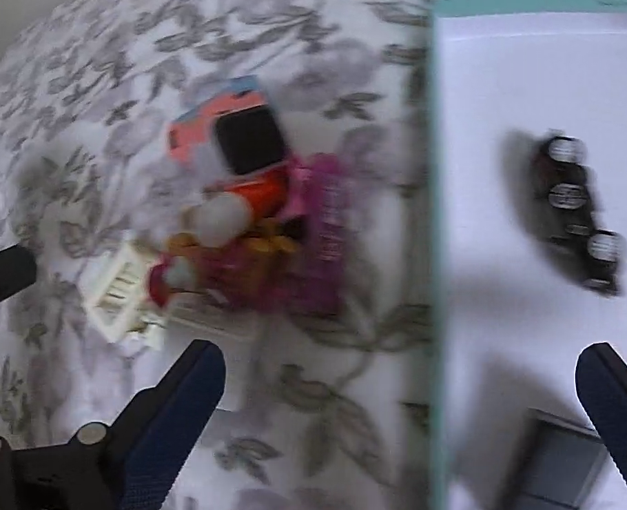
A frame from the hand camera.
Let me know whether point x=297, y=377 is farther from the camera than 12 centimetres.
1: No 2: Yes
2
depth of the black charger seen at x=548, y=488
1: 10.5 centimetres 2: 18.0 centimetres
1
distance from camera to the black car seen at x=574, y=210?
1: 28.1 centimetres 2: 13.8 centimetres 3: 19.7 centimetres 4: 9.7 centimetres
2
Quick check: how far is the black charger seen at x=548, y=488 from the black car seen at x=574, y=210?
1: 17.9 centimetres 2: 5.9 centimetres 3: 10.2 centimetres
3
